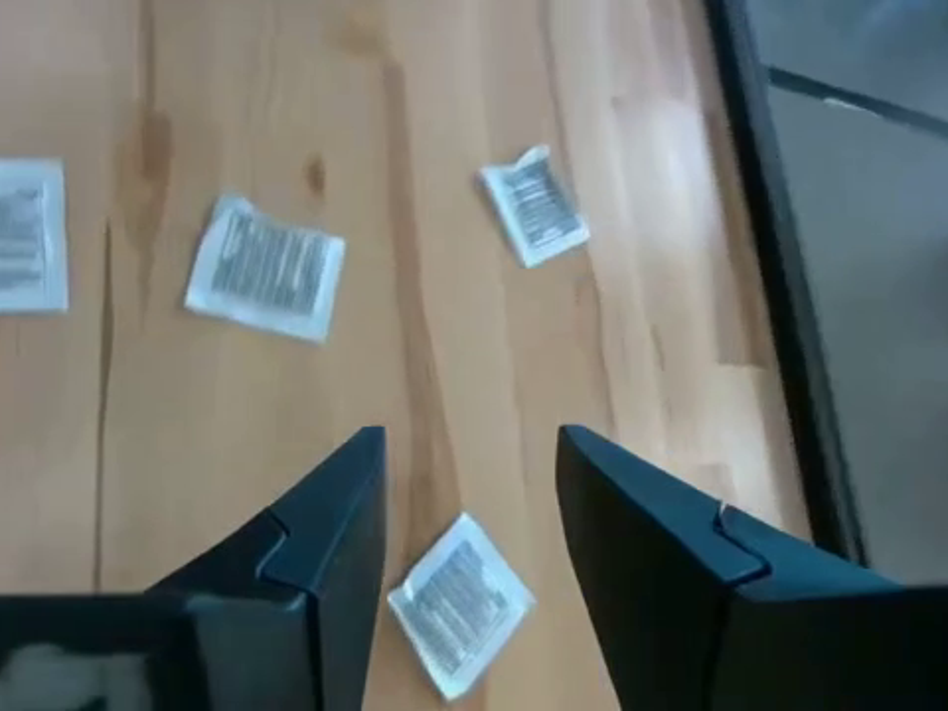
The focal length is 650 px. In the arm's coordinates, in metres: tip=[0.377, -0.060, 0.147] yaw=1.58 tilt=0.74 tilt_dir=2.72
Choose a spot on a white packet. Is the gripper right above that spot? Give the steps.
White packet: pixel (461, 601)
Spot straight below the gripper: (306, 511)
Error right in the picture ~ 0.067 m
Error up in the picture ~ -0.035 m
Picture right, in the arm's axes = (cos(yaw), sin(yaw)) = (cos(1.58), sin(1.58)) = (-0.009, 1.000)
Picture up, in the arm's axes = (-sin(yaw), cos(yaw)) = (-1.000, -0.009)
Move = error right * picture right + error up * picture up = 0.067 * (-0.009, 1.000) + (-0.035) * (-1.000, -0.009) = (0.034, 0.067) m
Goal = tip + move = (0.377, -0.060) + (0.034, 0.067) = (0.411, 0.007) m
Length of the move = sqrt(0.034**2 + 0.067**2) = 0.075 m
Lined up (within 0.02 m)? 0.075 >= 0.02, so no
